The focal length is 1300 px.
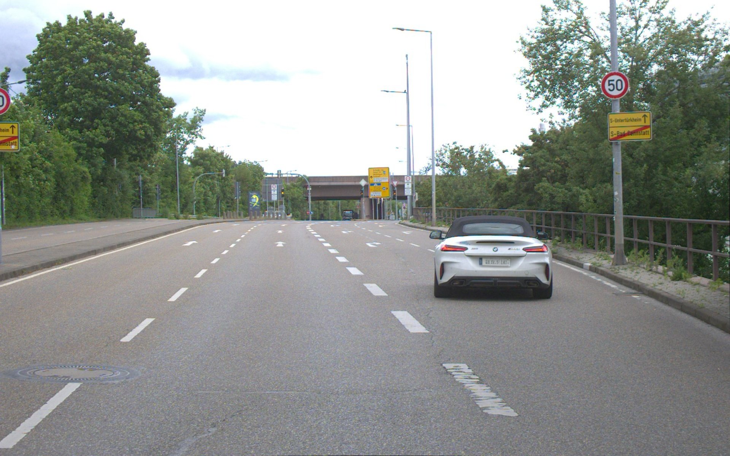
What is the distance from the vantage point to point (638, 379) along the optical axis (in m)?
11.4

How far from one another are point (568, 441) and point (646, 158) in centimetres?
2668

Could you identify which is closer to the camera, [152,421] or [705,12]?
[152,421]

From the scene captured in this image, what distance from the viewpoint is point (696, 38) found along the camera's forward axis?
119 ft

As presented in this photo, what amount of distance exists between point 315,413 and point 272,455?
1.57 m

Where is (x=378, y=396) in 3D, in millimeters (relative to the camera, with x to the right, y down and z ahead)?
(131, 1377, 10440)

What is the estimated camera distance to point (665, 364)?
493 inches

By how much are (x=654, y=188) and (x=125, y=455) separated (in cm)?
2887

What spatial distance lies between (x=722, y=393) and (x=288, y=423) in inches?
152

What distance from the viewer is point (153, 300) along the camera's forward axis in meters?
19.5

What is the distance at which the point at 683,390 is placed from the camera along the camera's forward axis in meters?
10.8

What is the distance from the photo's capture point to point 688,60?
39.0 metres

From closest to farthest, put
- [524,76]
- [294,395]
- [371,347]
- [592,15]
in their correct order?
[294,395], [371,347], [592,15], [524,76]

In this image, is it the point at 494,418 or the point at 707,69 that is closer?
the point at 494,418

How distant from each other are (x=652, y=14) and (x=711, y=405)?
1208 inches

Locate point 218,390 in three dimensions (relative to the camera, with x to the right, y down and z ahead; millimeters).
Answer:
(-1156, 1336, 10477)

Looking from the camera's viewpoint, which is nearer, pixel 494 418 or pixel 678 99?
pixel 494 418

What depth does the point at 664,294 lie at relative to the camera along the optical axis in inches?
819

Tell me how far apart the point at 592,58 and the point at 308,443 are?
32.7 metres

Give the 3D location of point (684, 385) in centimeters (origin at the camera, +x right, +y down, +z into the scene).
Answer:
(274, 137, 1110)

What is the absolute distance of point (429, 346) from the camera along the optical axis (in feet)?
45.5

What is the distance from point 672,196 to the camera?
114 feet

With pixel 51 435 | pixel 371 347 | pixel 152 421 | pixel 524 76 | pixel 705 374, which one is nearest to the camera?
pixel 51 435
